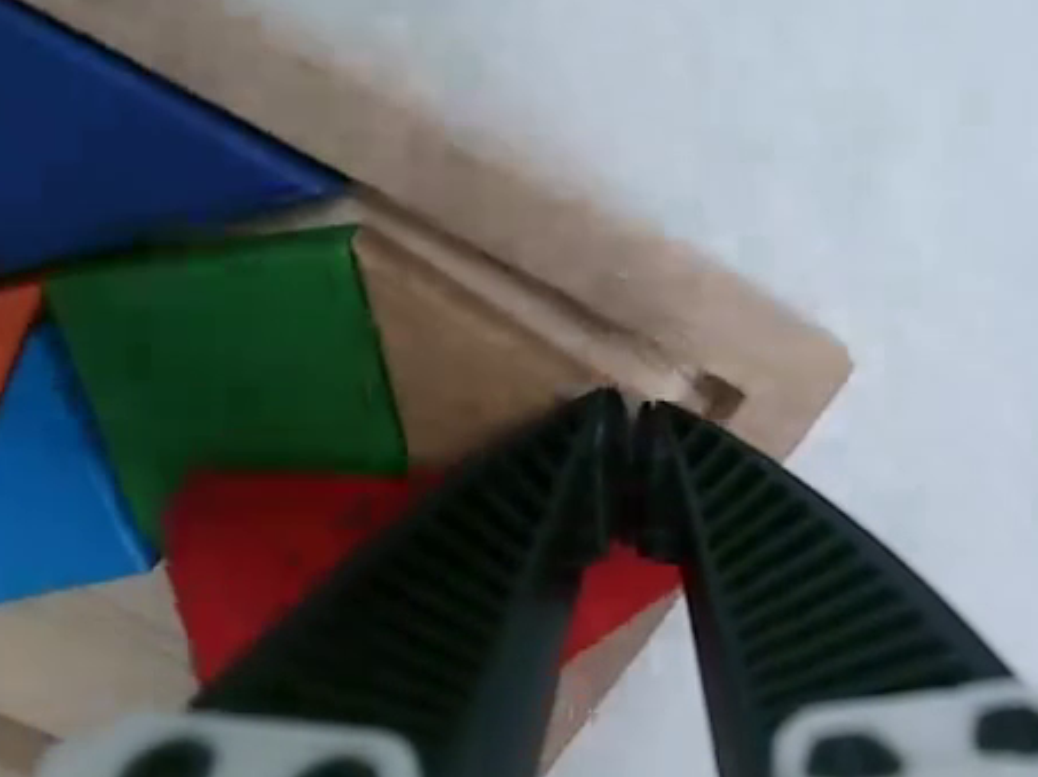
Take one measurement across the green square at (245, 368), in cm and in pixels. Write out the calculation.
True span: about 3.6 cm
Edges: (95, 412), (375, 331)
Span in the image = sqrt((375 - 95)^2 + (412 - 331)^2) = 291 px
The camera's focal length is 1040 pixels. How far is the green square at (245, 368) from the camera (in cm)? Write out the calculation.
Depth = focal length * true span / span in the image = 1040 * 3.6 / 291 = 12.9 cm
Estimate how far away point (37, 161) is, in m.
0.118
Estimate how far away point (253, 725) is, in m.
0.076
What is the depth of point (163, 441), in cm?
12.8
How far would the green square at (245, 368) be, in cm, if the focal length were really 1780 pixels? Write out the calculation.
Depth = focal length * true span / span in the image = 1780 * 3.6 / 291 = 22.0 cm
